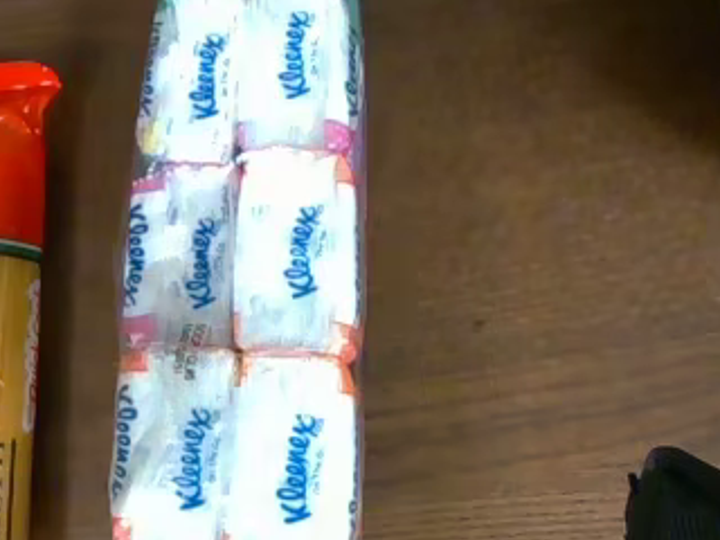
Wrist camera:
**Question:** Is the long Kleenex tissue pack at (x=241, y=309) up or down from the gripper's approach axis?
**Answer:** down

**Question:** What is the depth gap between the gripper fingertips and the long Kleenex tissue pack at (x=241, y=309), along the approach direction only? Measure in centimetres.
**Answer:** 8.8 cm

